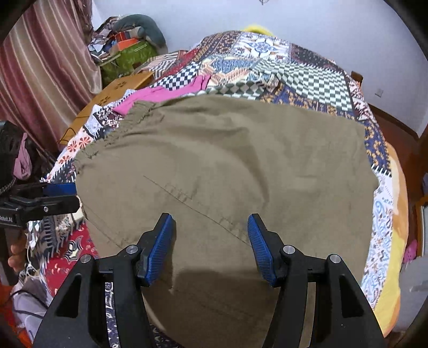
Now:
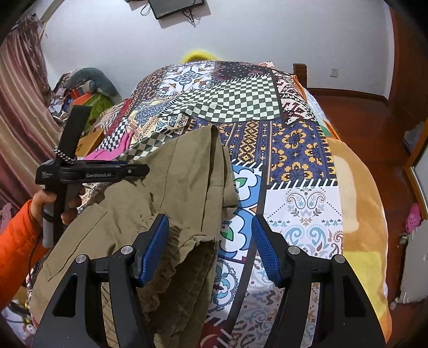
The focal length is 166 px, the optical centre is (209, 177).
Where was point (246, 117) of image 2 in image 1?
[325, 101]
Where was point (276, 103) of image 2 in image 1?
[348, 100]
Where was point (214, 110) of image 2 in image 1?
[298, 84]
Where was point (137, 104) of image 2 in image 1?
[208, 54]
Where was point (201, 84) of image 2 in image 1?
[278, 58]
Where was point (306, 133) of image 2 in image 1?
[374, 132]
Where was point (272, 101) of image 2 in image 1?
[345, 96]
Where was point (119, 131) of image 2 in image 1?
[188, 73]
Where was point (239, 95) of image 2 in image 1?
[317, 80]
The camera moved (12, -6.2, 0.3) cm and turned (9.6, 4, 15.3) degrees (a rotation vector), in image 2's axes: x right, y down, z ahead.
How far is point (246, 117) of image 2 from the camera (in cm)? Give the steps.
Same point in image 1: (325, 101)
Lens distortion: too large to triangulate
Depth ≈ 32.6 cm
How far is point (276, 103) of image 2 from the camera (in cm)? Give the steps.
Same point in image 1: (348, 100)
Lens distortion: too large to triangulate
Depth ≈ 31.2 cm
